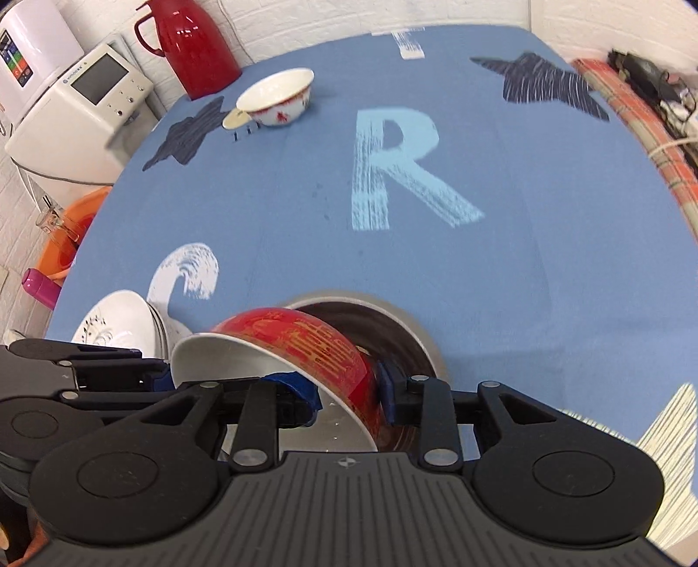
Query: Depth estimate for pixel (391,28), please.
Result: approximately 55.8 cm
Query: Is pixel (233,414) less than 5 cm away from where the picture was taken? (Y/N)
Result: N
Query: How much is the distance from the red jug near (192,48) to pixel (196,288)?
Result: approximately 57.8 cm
